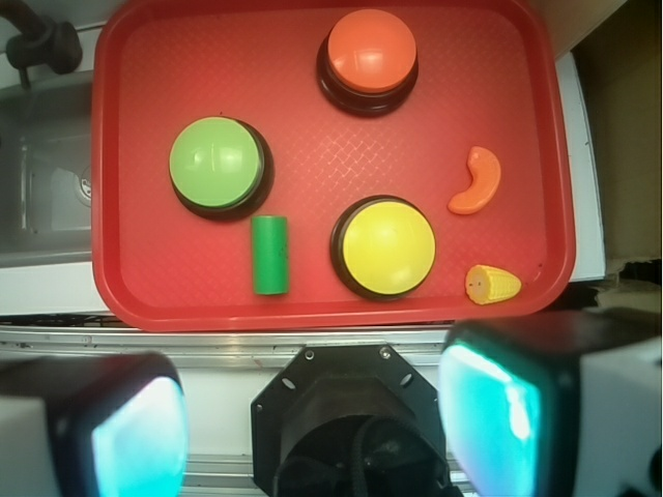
Seen from the camera, the yellow-topped button at <386, 246> lies at a depth of 26 cm.
A straight line from the green cylinder at <271, 254> to the pale green-topped button at <215, 165> would be 8 cm long.
From the lens, pixel <189, 48> is about 30 cm away.
The Euclidean distance from the orange button at <371, 56> to pixel <191, 300> measures 25 cm.
The segment joining the yellow-topped button at <386, 246> and pixel <249, 106> has a length of 17 cm.
The 3D distance between pixel <408, 136> and the red tray at <134, 125> comes to 24 cm.
